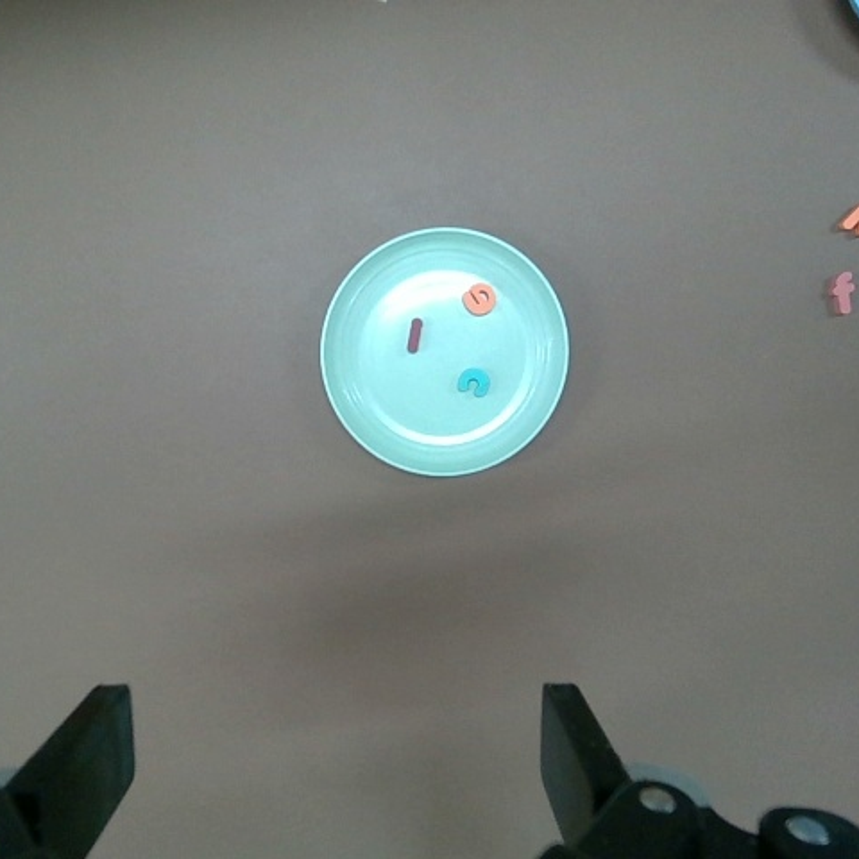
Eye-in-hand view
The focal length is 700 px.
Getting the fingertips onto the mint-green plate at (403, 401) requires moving 3 cm to the right, 6 cm up and 42 cm forward.
